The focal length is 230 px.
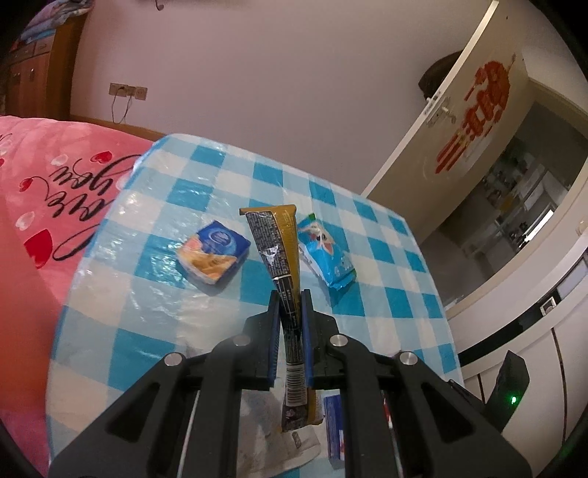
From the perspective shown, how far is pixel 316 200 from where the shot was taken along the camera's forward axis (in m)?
0.407

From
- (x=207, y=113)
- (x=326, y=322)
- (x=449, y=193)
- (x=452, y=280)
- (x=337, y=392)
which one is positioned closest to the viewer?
(x=326, y=322)

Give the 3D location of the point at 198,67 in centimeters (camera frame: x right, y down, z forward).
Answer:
(-53.4, -100.2, 94.2)

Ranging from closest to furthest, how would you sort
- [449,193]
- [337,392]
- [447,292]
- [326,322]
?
[326,322]
[337,392]
[449,193]
[447,292]

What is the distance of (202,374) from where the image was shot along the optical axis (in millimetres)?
64

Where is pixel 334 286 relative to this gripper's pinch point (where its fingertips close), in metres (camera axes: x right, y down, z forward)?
(0.053, 0.021, 0.132)

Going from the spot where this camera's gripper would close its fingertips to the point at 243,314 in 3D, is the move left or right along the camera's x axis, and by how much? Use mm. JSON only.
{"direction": "left", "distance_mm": 46}

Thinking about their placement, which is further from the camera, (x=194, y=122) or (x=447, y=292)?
(x=447, y=292)

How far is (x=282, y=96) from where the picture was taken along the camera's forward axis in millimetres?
1124

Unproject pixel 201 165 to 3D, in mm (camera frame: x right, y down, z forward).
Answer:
(-144, -120, 328)

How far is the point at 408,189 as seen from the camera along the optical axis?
1.198m

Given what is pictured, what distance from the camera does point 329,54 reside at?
923 mm

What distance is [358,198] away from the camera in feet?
1.627

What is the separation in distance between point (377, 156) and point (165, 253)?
4.987 feet

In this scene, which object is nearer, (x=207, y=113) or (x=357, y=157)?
(x=207, y=113)

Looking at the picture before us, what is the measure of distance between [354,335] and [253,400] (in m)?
0.149

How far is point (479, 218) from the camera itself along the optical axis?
8.107ft

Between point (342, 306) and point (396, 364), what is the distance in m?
0.215

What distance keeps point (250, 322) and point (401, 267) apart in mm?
382

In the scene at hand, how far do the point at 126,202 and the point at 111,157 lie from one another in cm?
30.4

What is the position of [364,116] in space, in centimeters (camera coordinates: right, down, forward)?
(46.1, -76.9, 119.7)

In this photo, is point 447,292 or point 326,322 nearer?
point 326,322

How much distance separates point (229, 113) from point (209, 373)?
4.702ft

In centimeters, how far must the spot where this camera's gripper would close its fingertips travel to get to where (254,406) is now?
11.1

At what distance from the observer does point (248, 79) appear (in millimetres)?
1035

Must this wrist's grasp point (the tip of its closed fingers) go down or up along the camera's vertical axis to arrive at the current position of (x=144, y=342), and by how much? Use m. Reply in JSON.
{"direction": "down", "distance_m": 0.053}

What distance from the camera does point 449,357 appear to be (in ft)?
0.970
